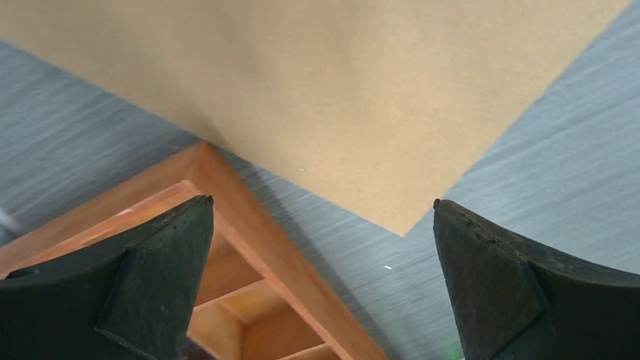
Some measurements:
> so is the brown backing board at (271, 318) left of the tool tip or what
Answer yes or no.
yes
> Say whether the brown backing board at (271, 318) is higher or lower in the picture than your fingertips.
Lower.
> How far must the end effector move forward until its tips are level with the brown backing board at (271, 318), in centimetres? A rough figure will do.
2 centimetres.
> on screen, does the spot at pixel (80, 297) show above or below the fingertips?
Below.
